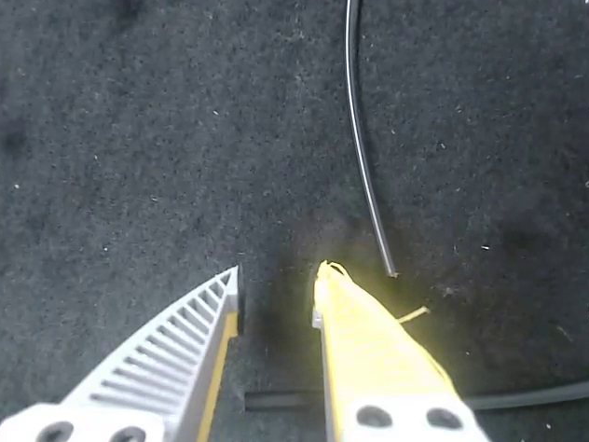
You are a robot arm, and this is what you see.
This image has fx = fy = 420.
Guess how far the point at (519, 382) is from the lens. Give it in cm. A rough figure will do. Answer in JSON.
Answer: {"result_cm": 13}
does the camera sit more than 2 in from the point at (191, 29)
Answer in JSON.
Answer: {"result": true}
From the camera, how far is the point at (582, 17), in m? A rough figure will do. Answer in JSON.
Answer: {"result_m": 0.13}
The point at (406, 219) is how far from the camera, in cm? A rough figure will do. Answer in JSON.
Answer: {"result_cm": 13}
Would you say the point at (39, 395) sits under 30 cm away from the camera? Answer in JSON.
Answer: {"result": true}
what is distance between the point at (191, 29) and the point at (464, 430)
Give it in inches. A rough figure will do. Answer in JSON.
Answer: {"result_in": 5}
